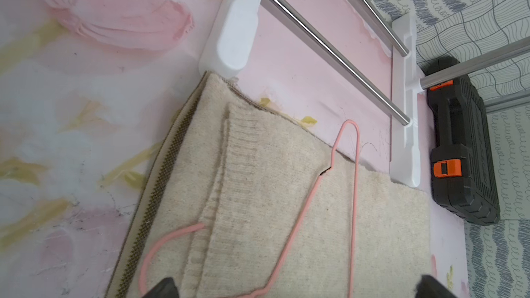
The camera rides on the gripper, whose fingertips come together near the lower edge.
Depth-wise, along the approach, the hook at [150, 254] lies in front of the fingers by 0.065 meters.
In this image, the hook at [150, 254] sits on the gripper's left.
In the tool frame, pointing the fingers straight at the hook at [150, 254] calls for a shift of 0.106 meters to the left and 0.055 meters down.
